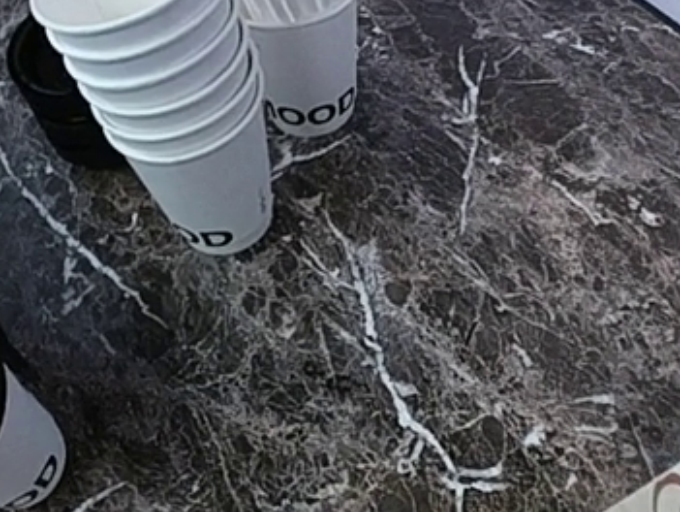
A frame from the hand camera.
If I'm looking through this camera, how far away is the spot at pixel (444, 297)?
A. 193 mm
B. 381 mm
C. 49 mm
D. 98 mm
B. 381 mm
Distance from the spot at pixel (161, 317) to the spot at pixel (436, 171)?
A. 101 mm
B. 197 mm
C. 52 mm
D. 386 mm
B. 197 mm
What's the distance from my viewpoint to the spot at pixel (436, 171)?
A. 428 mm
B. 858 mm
A. 428 mm
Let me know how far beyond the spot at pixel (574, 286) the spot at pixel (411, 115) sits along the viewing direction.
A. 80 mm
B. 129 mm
A. 80 mm
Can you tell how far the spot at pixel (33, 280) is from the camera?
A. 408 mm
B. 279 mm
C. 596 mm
A. 408 mm
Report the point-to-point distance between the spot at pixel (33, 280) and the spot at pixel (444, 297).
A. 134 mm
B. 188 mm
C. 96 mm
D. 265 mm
D. 265 mm
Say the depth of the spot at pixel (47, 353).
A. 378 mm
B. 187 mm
A. 378 mm
